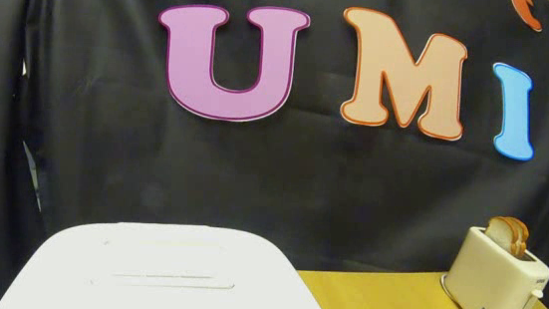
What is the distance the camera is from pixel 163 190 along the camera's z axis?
61.5 centimetres

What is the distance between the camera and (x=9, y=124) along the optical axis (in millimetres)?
472

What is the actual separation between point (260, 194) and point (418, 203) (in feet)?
1.297

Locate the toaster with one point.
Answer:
(495, 279)

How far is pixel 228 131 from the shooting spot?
61.4 centimetres

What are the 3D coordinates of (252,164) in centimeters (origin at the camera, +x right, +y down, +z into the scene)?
(-4.3, 2.3, 63.2)

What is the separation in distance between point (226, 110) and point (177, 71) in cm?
13.4

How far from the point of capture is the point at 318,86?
626 millimetres

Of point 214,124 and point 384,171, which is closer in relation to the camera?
point 214,124

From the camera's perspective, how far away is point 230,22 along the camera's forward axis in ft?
1.983

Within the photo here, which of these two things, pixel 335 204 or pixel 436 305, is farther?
pixel 335 204

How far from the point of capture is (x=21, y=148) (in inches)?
20.63

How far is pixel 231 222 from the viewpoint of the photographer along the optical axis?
0.648m

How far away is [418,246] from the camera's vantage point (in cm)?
72.4

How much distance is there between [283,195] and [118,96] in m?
0.411

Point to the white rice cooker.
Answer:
(157, 304)

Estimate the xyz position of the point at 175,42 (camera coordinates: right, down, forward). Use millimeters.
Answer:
(-181, -268, 596)

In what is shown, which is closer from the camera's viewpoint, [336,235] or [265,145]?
[265,145]

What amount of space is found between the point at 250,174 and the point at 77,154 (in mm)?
369
